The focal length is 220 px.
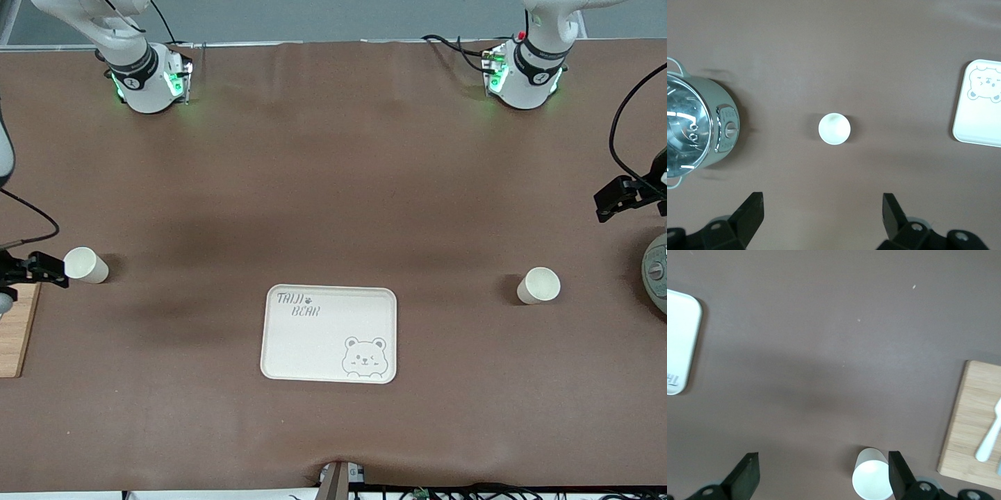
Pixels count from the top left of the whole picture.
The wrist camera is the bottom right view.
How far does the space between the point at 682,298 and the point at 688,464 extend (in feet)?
1.204

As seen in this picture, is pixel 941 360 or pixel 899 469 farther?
pixel 941 360

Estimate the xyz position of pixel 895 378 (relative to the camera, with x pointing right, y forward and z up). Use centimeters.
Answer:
(12.5, 44.3, -0.7)

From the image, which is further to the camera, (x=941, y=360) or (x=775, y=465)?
(x=775, y=465)

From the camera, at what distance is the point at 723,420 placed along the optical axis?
19.04 inches

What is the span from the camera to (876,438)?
0.454m

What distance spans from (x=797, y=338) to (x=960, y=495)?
0.407 m

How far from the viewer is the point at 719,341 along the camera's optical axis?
47.4 cm

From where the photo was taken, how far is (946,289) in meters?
0.424

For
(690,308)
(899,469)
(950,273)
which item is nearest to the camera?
(899,469)

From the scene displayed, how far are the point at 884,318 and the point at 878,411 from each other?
0.190 metres

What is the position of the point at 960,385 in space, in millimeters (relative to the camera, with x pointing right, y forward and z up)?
(252, 430, -21)

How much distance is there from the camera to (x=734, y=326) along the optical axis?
469 mm

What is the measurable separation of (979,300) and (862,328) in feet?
0.772

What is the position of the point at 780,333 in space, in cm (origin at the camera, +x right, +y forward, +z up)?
(-11.1, 46.1, 8.6)

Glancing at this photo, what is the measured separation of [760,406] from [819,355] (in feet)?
0.553

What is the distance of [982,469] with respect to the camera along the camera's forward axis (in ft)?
1.395

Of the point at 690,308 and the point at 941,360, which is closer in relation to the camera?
the point at 941,360

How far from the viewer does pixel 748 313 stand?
1.525 ft

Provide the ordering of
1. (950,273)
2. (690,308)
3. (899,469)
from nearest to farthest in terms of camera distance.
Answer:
1. (899,469)
2. (950,273)
3. (690,308)

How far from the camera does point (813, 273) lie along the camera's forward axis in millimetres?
447

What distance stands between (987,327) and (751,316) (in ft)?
1.571

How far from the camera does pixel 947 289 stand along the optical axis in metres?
0.424
